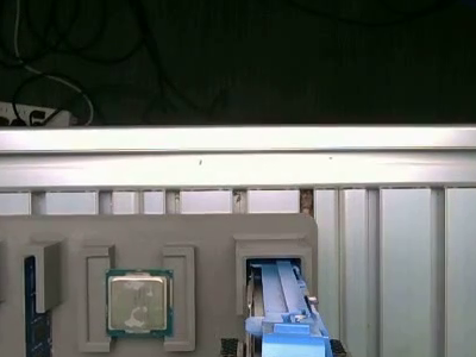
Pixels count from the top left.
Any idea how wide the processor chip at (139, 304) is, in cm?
~3.6 centimetres.
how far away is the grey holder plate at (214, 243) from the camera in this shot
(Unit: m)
~0.273 metres.
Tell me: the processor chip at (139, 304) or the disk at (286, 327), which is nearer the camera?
The disk.
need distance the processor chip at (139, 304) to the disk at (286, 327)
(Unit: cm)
~13.9 centimetres.
